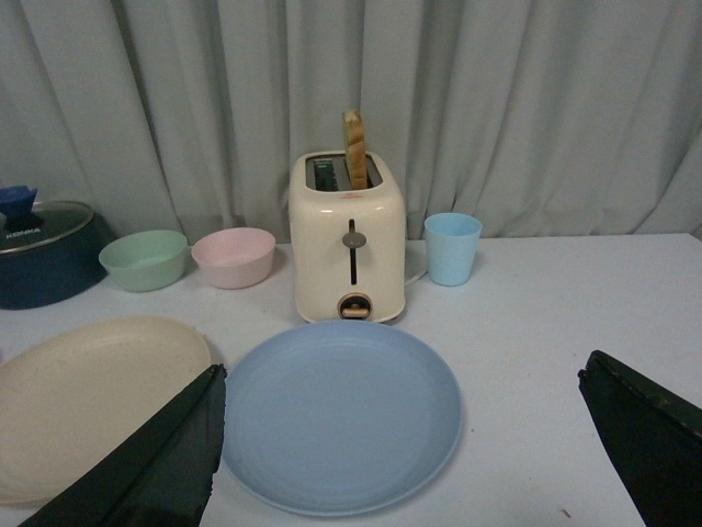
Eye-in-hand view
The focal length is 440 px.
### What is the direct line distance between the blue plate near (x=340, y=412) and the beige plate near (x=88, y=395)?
about 257 mm

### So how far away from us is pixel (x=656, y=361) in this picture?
about 476 mm

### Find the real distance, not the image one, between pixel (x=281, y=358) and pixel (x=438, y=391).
about 168 mm

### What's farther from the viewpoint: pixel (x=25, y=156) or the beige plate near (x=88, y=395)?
pixel (x=25, y=156)

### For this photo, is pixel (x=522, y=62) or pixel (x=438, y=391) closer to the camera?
pixel (x=438, y=391)

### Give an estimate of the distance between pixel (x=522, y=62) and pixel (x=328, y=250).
about 374 mm

